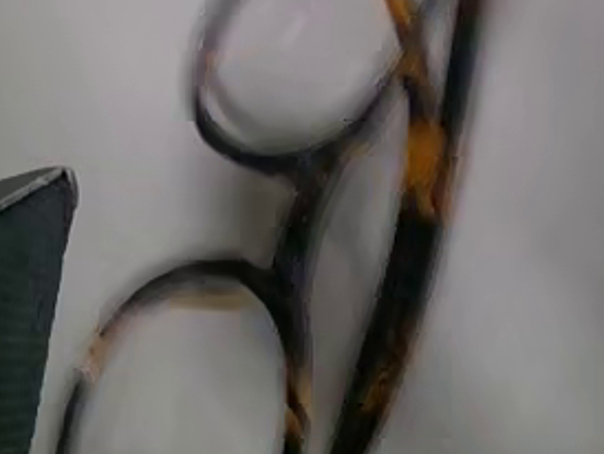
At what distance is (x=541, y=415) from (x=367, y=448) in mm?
24

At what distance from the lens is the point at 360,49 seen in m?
0.137

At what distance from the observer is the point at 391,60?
0.444 feet

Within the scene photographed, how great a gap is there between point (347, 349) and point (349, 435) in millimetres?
12

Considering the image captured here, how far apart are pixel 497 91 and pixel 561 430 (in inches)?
1.92

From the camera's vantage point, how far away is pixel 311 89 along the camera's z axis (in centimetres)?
13.8

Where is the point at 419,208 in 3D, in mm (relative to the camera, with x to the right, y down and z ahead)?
(17, -3, 128)

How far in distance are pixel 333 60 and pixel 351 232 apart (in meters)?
0.028

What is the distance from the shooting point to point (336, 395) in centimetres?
12.7

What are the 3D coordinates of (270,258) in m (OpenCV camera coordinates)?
(-0.005, 0.005, 0.134)

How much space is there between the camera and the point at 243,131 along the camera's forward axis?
13.9cm

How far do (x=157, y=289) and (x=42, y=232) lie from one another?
0.047 metres

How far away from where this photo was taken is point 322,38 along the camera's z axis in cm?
13.9

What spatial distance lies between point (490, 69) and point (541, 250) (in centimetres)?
2.9

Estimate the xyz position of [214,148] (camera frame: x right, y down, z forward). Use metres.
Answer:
(-0.014, -0.013, 0.140)

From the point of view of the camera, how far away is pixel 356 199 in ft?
0.434

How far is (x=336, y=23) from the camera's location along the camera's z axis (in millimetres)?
139

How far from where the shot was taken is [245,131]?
139 mm
